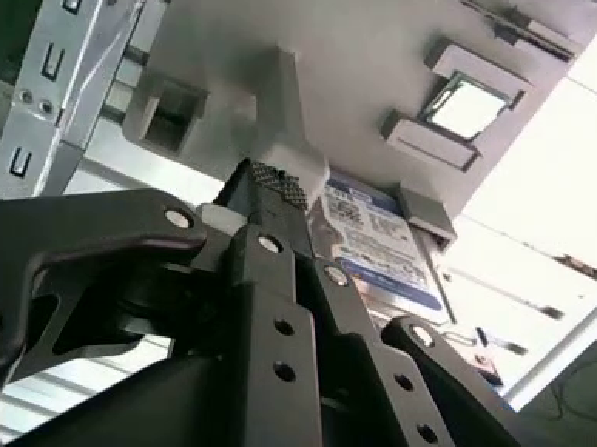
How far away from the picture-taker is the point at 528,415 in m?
1.741

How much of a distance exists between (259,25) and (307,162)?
140 mm

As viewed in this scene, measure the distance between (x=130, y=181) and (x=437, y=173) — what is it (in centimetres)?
19.5

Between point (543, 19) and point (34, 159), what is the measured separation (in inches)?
11.09

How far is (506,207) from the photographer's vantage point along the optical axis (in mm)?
421

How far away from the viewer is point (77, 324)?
0.328ft

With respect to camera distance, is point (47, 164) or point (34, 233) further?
point (47, 164)

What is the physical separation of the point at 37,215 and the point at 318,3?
0.278 metres

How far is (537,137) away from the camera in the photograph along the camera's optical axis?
39.6cm

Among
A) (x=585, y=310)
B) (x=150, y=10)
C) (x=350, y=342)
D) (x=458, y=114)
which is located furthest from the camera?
(x=585, y=310)

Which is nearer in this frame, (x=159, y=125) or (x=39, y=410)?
(x=159, y=125)

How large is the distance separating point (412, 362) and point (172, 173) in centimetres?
30.8

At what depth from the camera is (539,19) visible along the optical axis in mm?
348

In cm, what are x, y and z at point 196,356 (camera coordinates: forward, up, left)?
(8.9, -2.0, 1.5)

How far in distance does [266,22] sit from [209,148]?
0.273ft

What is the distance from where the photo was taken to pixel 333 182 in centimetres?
36.6

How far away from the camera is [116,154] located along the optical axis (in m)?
0.381

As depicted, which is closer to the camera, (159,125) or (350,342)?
(350,342)

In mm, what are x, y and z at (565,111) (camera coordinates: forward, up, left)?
(388, 67, -158)

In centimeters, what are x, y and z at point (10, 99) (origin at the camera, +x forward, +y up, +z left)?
(19.5, 4.2, 9.6)

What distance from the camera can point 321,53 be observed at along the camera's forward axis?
1.149 feet

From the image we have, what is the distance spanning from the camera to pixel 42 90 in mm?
182

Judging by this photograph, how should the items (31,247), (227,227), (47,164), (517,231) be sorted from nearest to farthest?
1. (31,247)
2. (227,227)
3. (47,164)
4. (517,231)
